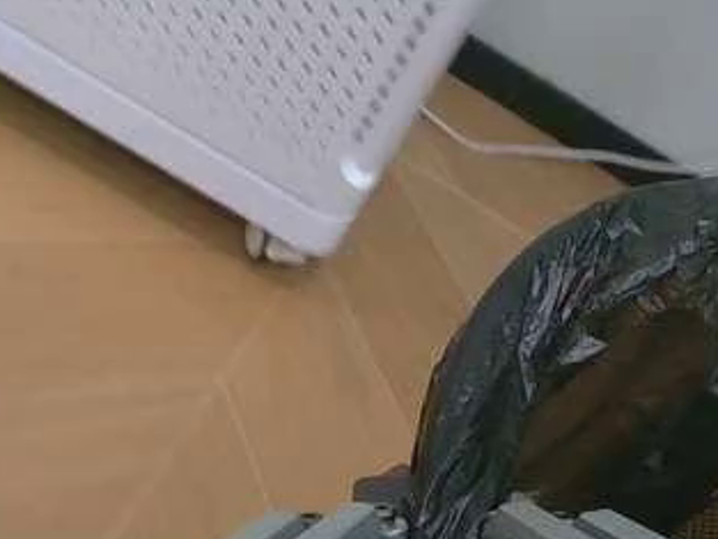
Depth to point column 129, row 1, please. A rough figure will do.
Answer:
65 centimetres
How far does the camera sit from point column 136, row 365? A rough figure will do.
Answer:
65 centimetres
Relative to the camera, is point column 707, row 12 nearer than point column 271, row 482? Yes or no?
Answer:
no
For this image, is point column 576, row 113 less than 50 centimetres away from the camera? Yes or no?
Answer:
no
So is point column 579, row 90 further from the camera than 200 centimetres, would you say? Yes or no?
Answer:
no
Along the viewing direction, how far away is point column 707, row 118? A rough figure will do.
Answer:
109 centimetres
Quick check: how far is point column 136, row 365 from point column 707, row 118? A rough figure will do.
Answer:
78 centimetres
